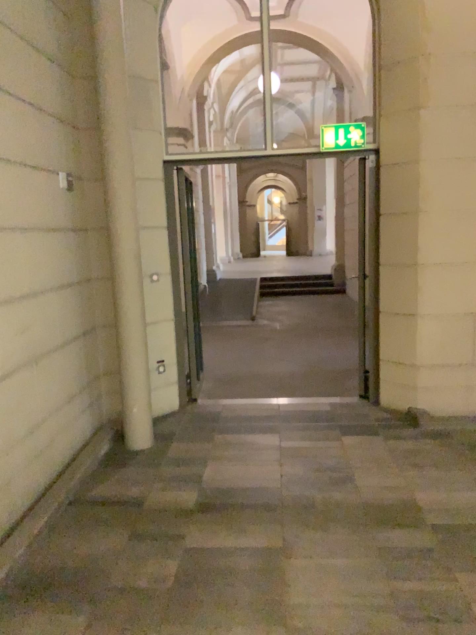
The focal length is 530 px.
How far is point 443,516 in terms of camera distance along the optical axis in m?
2.81

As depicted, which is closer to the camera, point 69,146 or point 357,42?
point 69,146

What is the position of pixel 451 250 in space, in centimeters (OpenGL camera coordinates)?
(166, 46, -411)

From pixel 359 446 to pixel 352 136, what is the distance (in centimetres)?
251

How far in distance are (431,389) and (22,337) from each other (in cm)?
312

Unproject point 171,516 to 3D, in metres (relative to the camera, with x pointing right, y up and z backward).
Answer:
(-0.36, -1.14, -2.94)

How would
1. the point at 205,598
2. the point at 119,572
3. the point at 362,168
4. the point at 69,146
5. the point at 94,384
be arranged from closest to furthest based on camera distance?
the point at 205,598
the point at 119,572
the point at 69,146
the point at 94,384
the point at 362,168

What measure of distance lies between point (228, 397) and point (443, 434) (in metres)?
1.92

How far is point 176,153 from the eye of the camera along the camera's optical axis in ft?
15.1

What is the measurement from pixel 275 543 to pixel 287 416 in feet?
5.83

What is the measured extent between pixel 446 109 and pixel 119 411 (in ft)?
11.5

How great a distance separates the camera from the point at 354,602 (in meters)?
2.20

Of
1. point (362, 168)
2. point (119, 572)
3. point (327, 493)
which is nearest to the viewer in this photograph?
point (119, 572)

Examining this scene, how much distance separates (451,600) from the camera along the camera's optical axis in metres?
2.19

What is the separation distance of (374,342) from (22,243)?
2.89 m

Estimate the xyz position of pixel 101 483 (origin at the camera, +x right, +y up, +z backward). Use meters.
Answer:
(-0.85, -1.09, -3.33)

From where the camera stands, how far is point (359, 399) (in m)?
4.66

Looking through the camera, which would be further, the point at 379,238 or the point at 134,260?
the point at 379,238

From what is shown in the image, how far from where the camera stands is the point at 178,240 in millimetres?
4688

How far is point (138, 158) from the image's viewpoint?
371 centimetres

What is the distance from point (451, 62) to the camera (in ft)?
12.9

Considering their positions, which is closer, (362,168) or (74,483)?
(74,483)

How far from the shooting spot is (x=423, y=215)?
414 centimetres
